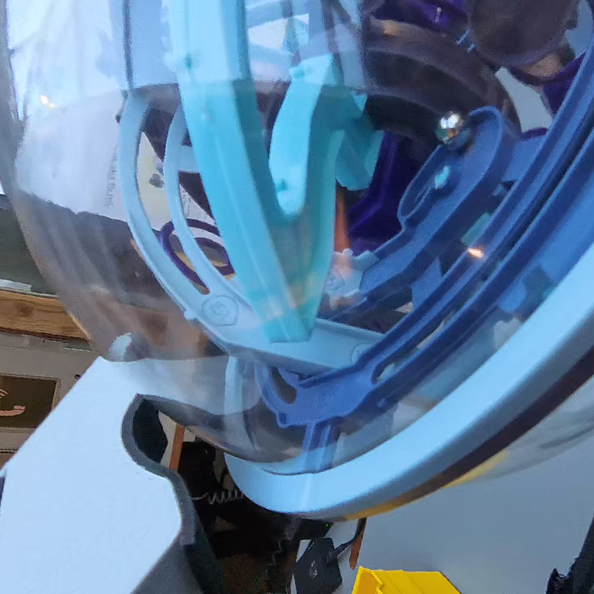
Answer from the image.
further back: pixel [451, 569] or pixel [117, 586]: pixel [451, 569]
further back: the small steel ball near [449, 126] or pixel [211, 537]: pixel [211, 537]
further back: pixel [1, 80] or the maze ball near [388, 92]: pixel [1, 80]
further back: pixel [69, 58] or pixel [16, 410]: pixel [16, 410]
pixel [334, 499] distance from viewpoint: 3 inches
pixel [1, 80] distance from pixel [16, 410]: 196 inches
